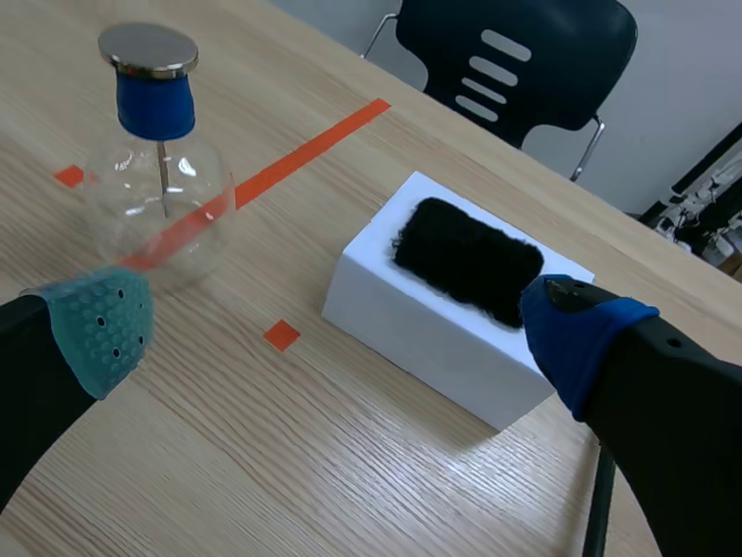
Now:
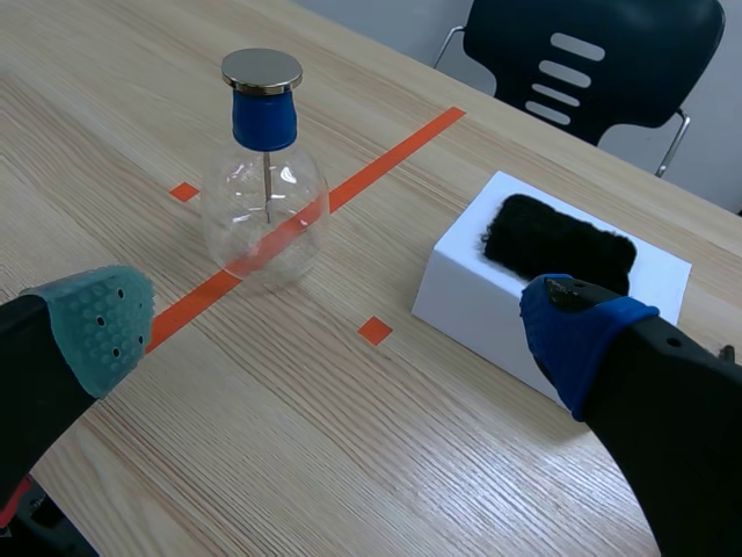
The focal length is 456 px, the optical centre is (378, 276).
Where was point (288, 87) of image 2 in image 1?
[180, 71]
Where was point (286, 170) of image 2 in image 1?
[184, 161]
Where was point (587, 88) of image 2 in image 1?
[513, 87]
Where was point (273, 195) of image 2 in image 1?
[169, 188]
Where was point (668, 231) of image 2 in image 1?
[578, 236]
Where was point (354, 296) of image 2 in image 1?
[261, 297]
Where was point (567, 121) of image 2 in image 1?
[495, 118]
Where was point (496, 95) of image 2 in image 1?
[425, 88]
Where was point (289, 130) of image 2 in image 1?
[184, 118]
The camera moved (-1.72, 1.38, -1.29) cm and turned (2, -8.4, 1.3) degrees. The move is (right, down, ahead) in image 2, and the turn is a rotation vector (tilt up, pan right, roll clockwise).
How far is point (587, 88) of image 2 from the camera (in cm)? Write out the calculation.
Match in image 1: (513, 87)
Lens distortion: small
Without the rotation = (513, 87) rotated by (-2, 8.4, -1.3) degrees = (583, 92)
Parallax in x = 583 - 587 = -4 px, too small to triangulate
Depth by eye: about 92.4 cm
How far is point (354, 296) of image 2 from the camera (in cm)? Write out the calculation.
Match in image 1: (261, 297)
Lens distortion: small
Without the rotation = (261, 297) rotated by (-2, 8.4, -1.3) degrees = (331, 314)
Parallax in x = 331 - 354 = -23 px
Pixels from centre = 331 - 378 = -47 px
Depth = (focal length * move right - pixels from centre * move ahead) / parallax = (456 * (-1.72) - (-47) * (-1.29)) / (-23) = (-784.32 - 60.63) / (-23) = -844.95 / (-23) = 36.7 cm
